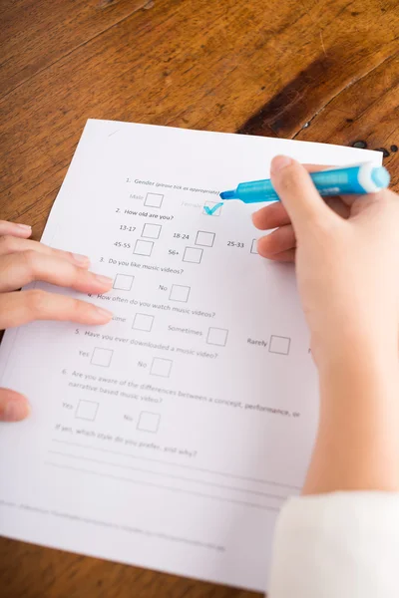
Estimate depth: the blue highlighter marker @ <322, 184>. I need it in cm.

50.9

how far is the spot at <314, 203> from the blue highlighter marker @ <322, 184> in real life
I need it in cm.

2.5

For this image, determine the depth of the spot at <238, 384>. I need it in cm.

52.7

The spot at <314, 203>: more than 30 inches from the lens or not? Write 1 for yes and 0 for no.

0

